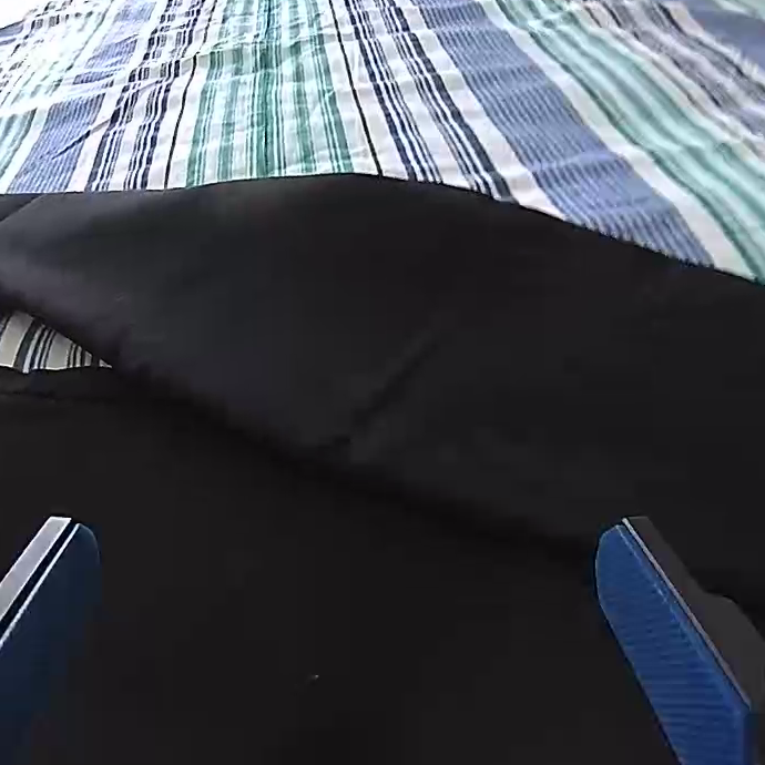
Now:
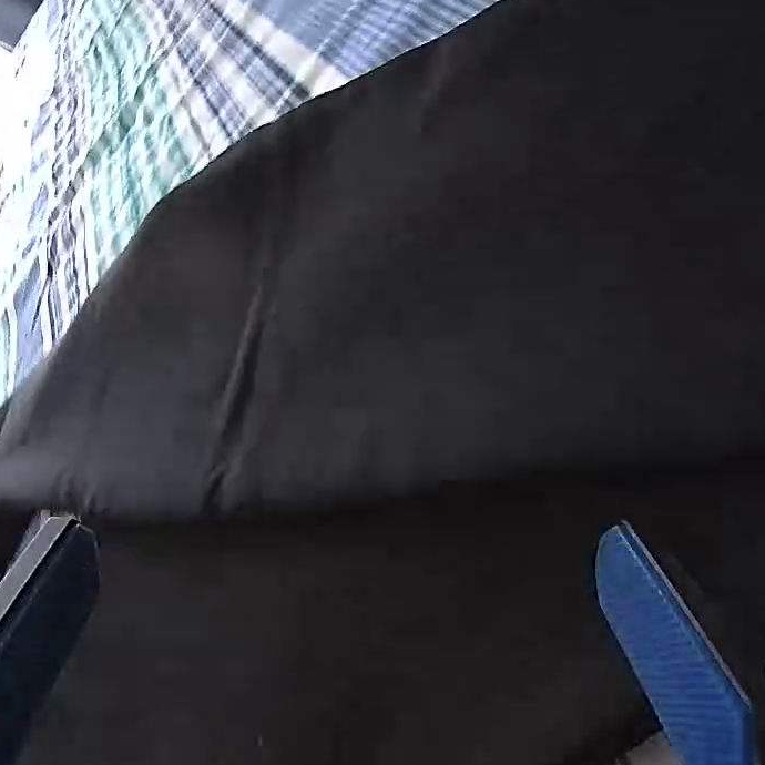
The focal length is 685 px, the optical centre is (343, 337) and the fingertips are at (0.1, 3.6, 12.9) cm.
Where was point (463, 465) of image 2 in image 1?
[566, 529]
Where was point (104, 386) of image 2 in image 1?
[197, 278]
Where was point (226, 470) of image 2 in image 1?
[355, 438]
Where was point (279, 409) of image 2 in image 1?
[432, 425]
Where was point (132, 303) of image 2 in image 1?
[271, 236]
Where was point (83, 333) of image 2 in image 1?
[184, 216]
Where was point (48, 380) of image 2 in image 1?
[109, 224]
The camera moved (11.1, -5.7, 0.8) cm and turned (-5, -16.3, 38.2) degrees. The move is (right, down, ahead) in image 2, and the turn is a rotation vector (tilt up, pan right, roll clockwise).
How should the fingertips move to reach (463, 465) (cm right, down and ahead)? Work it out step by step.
In image 1: (566, 529)
Lens distortion: too large to triangulate
Depth by eye ≈ 14.3 cm
Right of the camera = (x - centre x) · depth / focal length = (463 - 343) · 14.3 / 685 = 2.5 cm
Down from the camera = (y - centre y) · depth / focal length = (465 - 337) · 14.3 / 685 = 2.7 cm
Offset = (right, down, depth) - fingertips = (2.5, 2.7, 14.3) - (0.1, 3.6, 12.9) = (2.4, -0.9, 1.4) cm
Would the fingertips close on that exact spot? no
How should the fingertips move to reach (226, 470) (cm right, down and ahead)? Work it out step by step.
In image 1: (355, 438)
Lens distortion: small
Corrected for the turn = (355, 438) rotated by (5, 16.3, -38.2) degrees = (586, 290)
Disparity in x = 586 - 226 = 360 px
Pixels from centre = 586 - 343 = 243 px
Depth = (focal length · move right - pixels from centre · move ahead) / disparity = (685 · 11.1 - 243 · 0.8) / 360 = (7603.5 - 194.4) / 360 = 7409.1 / 360 = 20.6 cm
Right of the camera = (x - centre x) · depth / focal length = (226 - 343) · 20.6 / 685 = -3.5 cm
Down from the camera = (y - centre y) · depth / focal length = (470 - 337) · 20.6 / 685 = 4.0 cm
Offset = (right, down, depth) - fingertips = (-3.5, 4.0, 20.6) - (0.1, 3.6, 12.9) = (-3.6, 0.4, 7.7) cm
Would the fingertips close on that exact spot? no
